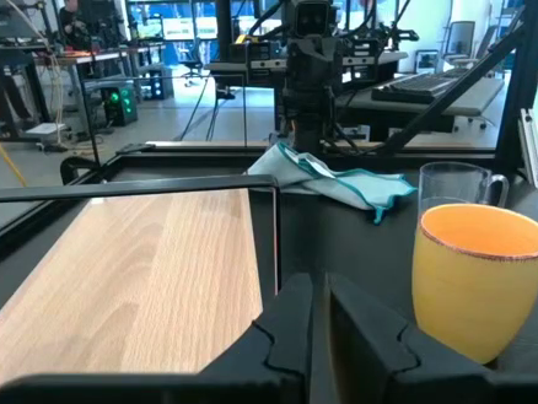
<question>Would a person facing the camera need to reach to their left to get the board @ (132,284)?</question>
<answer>no</answer>
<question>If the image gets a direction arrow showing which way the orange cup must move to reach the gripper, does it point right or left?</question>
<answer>left</answer>
